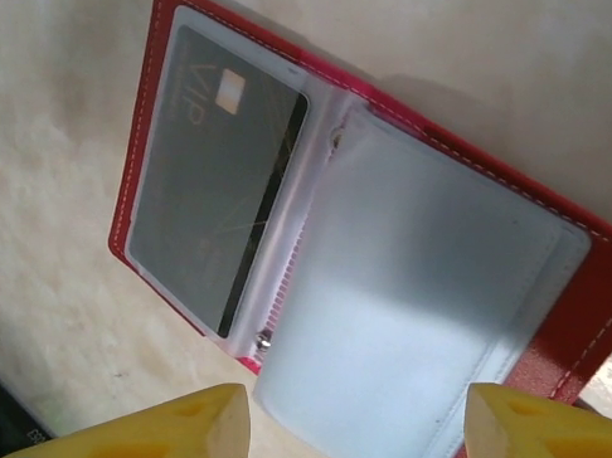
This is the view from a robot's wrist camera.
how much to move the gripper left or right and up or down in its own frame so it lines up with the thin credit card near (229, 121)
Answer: Left by 3.6 centimetres, up by 3.6 centimetres
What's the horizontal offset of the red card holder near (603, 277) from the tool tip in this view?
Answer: Right by 5.0 centimetres
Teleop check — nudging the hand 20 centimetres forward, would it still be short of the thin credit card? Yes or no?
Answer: No
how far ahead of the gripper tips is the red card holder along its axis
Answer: ~1.6 centimetres
